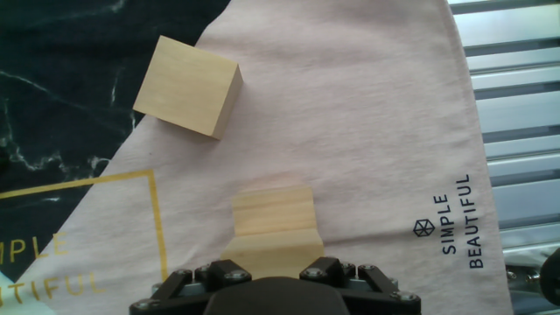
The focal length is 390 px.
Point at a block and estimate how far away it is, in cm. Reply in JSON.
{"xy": [193, 80], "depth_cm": 29.1}
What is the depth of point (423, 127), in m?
0.351
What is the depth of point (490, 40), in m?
0.361
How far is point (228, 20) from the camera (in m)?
0.350
